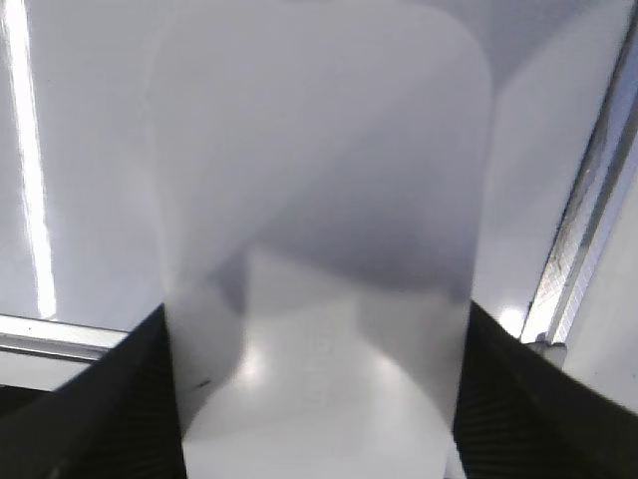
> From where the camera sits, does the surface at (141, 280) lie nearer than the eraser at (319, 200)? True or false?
false
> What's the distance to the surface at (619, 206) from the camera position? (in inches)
~8 in
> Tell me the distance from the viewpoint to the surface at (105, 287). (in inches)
~9 in
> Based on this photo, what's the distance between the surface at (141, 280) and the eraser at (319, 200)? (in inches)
~6 in
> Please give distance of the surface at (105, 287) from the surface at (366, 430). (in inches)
~6 in
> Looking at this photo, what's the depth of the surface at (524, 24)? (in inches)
~6 in
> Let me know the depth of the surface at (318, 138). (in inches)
~3 in
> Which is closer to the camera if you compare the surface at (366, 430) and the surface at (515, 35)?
the surface at (366, 430)
